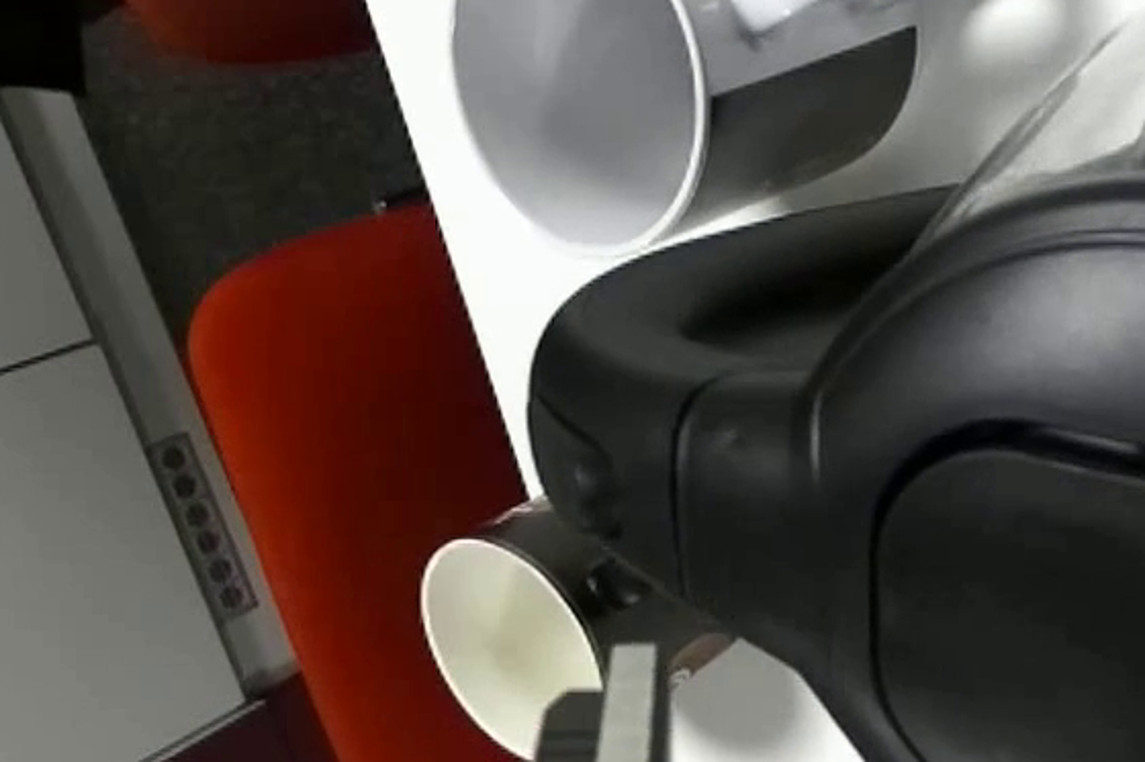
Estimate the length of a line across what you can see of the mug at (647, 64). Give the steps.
Actual size ~ 12.4 cm
Edges: (458, 87), (913, 34)
Apparent size = sqrt((913 - 458)**2 + (87 - 34)**2) = 458 px
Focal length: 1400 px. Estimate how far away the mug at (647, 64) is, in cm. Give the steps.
Distance from the camera = focal length * actual size / apparent size = 1400 * 12.4 / 458 = 37.9 cm
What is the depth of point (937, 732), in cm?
19.7
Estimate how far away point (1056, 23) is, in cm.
36.7
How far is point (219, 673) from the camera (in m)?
2.17
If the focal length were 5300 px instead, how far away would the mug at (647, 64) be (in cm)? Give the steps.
Distance from the camera = focal length * actual size / apparent size = 5300 * 12.4 / 458 = 143.5 cm
